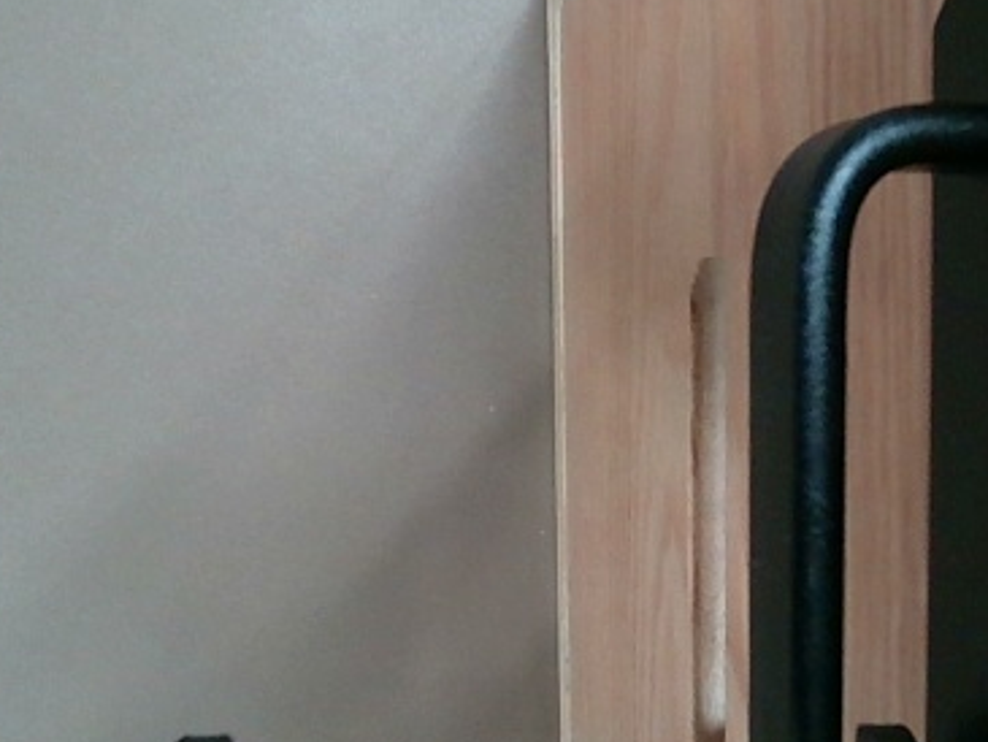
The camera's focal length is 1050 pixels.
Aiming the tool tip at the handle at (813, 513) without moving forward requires 3 centimetres to the right and 4 centimetres up.
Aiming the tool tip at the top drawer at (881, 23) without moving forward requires 5 centimetres to the right and 10 centimetres up.
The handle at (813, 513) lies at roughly 11 centimetres from the camera.
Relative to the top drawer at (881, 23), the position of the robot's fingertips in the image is lower.
